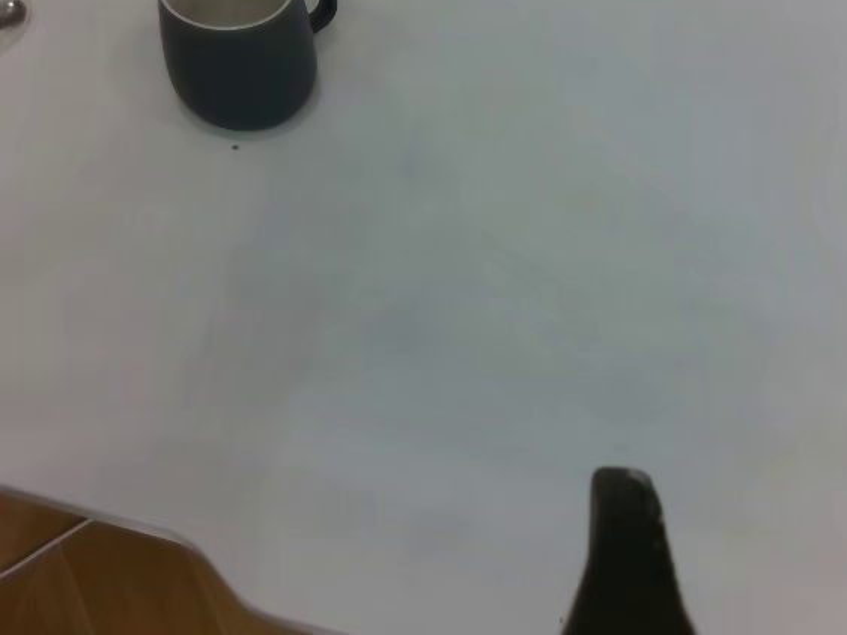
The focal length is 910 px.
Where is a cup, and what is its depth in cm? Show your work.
Pixel: (248, 77)
Edge pixels: (161, 36), (312, 36)
Apparent size = 312 − 161 = 151 px
Physical size ≈ 8.9 cm
Distance = focal length × physical size / apparent size = 910 × 8.9 / 151 = 53.6 cm
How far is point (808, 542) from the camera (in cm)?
47.6
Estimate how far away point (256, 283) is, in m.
0.540
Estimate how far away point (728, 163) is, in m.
0.605
